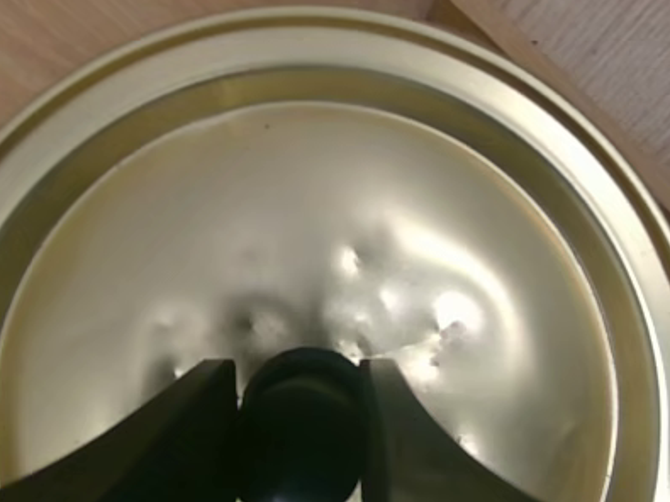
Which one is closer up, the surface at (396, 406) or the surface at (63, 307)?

The surface at (396, 406).

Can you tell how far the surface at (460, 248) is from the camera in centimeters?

Approx. 14.0 cm.

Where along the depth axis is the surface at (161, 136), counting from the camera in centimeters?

Approx. 14.3 cm.

